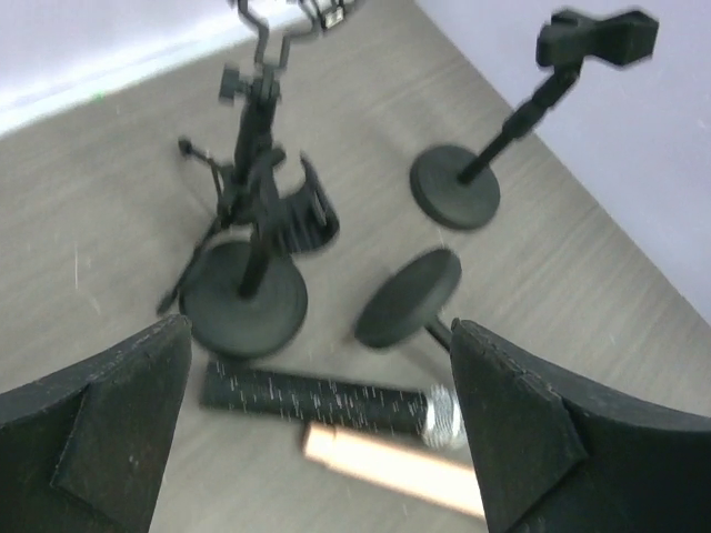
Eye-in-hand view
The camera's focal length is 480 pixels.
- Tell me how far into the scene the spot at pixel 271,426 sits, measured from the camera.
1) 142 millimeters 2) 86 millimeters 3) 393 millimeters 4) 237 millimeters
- 3
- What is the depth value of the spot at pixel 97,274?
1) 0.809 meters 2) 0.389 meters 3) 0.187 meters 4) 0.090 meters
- 2
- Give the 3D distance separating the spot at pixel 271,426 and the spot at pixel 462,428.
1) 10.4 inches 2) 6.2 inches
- 2
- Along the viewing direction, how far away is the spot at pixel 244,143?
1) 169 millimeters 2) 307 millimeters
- 2
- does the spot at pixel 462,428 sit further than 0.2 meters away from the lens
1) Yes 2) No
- 1
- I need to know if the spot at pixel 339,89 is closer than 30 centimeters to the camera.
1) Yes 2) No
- 2
